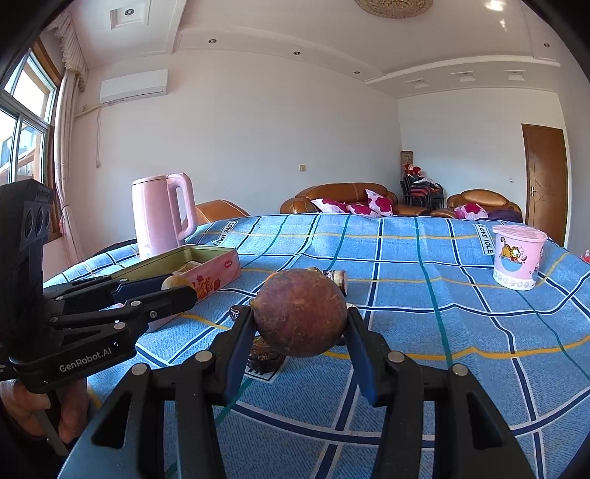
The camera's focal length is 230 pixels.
[INFO] the tin seen at x=199, y=269 or the large brownish-purple round fruit seen at x=299, y=312 farther away: The tin.
[INFO] the dark pastry seen at x=264, y=356 depth from viewpoint: 16.2 centimetres.
[INFO] depth at the point at x=243, y=88: 218.2 centimetres.
[INFO] 3D dist the large brownish-purple round fruit seen at x=299, y=312 to the tin seen at x=199, y=269: 24.2 centimetres.
